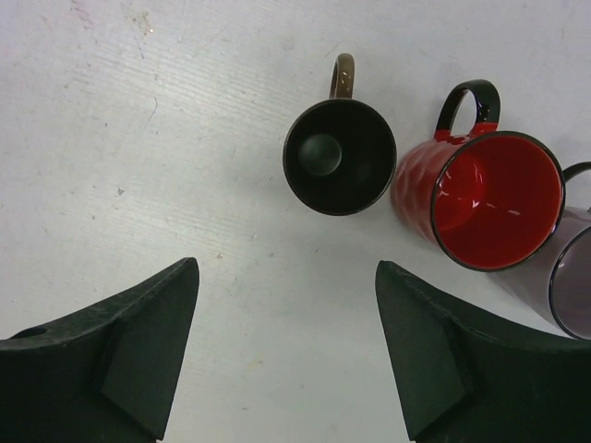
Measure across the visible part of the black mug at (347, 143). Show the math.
Actual size ≈ 6.3 cm
Opposite edges: (302, 113), (392, 173)
Apparent size = sqrt((392 - 302)^2 + (173 - 113)^2) = 108 px
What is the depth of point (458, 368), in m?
0.076
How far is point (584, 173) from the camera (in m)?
0.311
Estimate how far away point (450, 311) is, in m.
0.089
